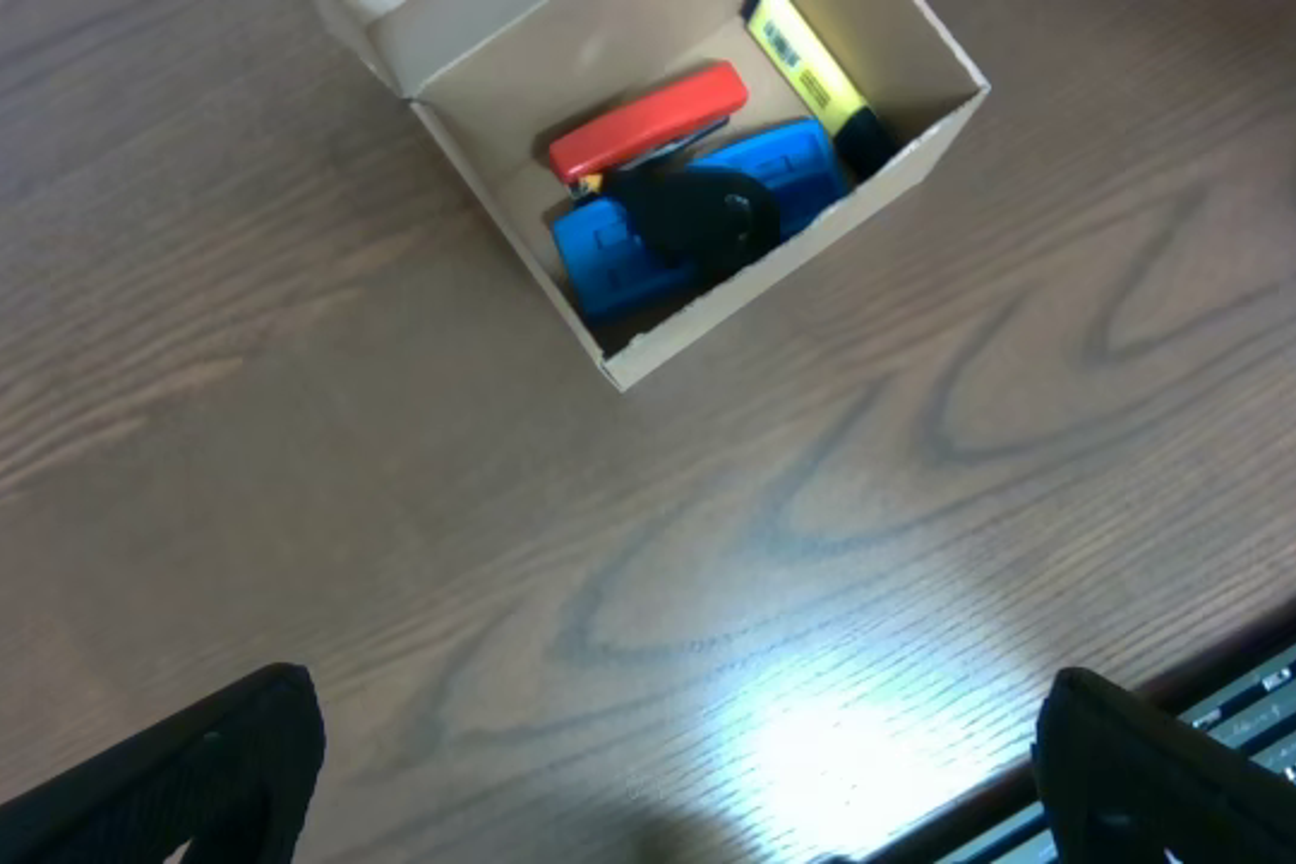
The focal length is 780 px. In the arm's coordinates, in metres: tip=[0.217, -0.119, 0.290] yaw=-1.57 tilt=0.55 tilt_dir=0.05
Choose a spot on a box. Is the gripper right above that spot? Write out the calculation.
Box: pixel (507, 68)
Going straight down, the gripper lands at: (681, 555)
Error right in the image ≈ -0.078 m
Error up in the image ≈ 0.214 m
Image right, in the arm's axes = (cos(yaw), sin(yaw)) = (cos(-1.57), sin(-1.57)) = (0.001, -1.000)
Image up, in the arm's axes = (-sin(yaw), cos(yaw)) = (1.000, 0.001)
Move = error right × image right + error up × image up = -0.078 × (0.001, -1.000) + 0.214 × (1.000, 0.001) = (0.214, 0.078) m
New position = tip + move = (0.217, -0.119) + (0.214, 0.078) = (0.431, -0.041) m
Length of the move = √(0.214² + 0.078²) = 0.228 m
Lined up (within 0.02 m)? 0.228 ≥ 0.02, so no
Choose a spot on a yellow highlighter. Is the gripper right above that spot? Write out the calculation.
Yellow highlighter: pixel (805, 63)
Going straight down, the gripper lands at: (681, 555)
Error right in the image ≈ 0.059 m
Error up in the image ≈ 0.247 m
Image right, in the arm's axes = (cos(yaw), sin(yaw)) = (cos(-1.57), sin(-1.57)) = (0.001, -1.000)
Image up, in the arm's axes = (-sin(yaw), cos(yaw)) = (1.000, 0.001)
Move = error right × image right + error up × image up = 0.059 × (0.001, -1.000) + 0.247 × (1.000, 0.001) = (0.247, -0.059) m
New position = tip + move = (0.217, -0.119) + (0.247, -0.059) = (0.464, -0.178) m
Length of the move = √(0.247² + (-0.059)²) = 0.254 m
Lined up (within 0.02 m)? 0.254 ≥ 0.02, so no
